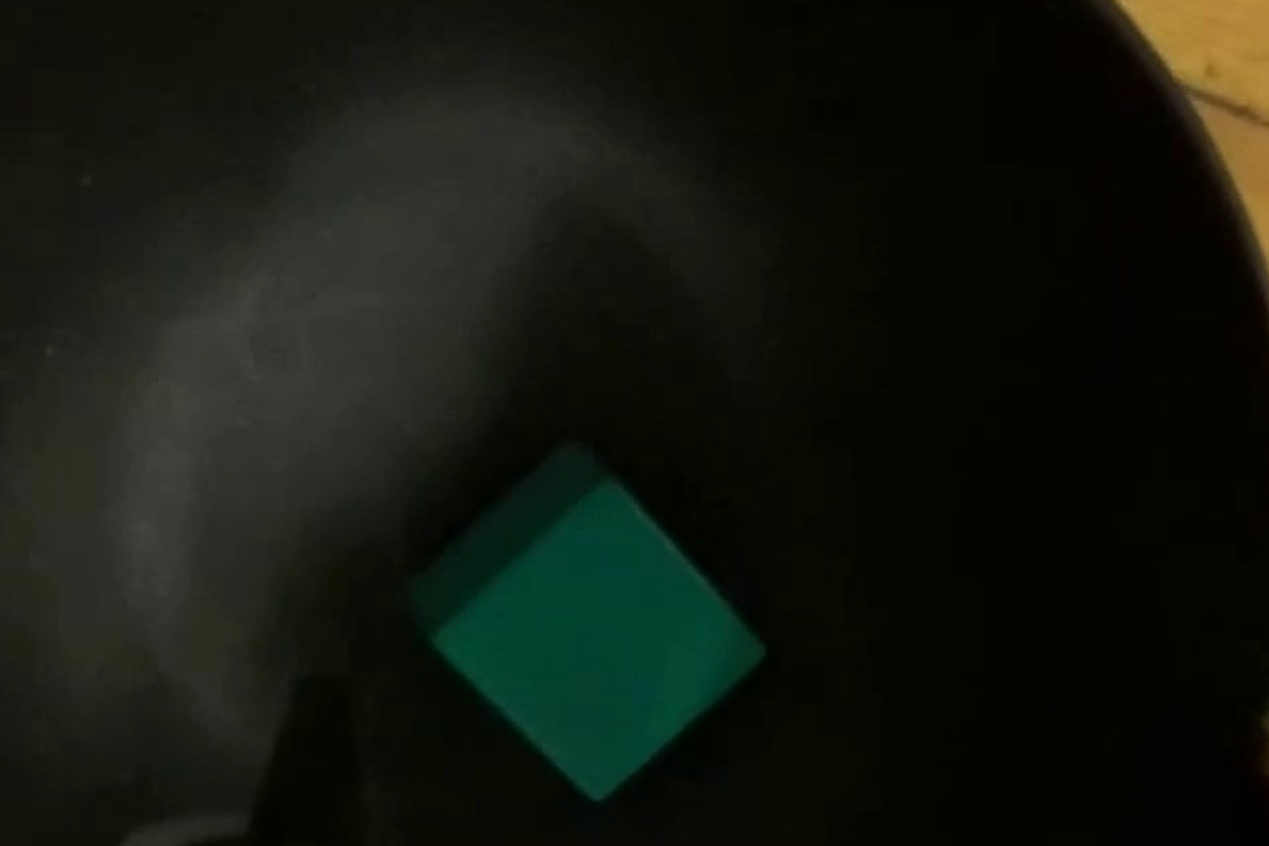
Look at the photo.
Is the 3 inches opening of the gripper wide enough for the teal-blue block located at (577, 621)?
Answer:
yep
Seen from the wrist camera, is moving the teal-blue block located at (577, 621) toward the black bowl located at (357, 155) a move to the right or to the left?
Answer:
left
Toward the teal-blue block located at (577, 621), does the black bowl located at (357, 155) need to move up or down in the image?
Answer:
down
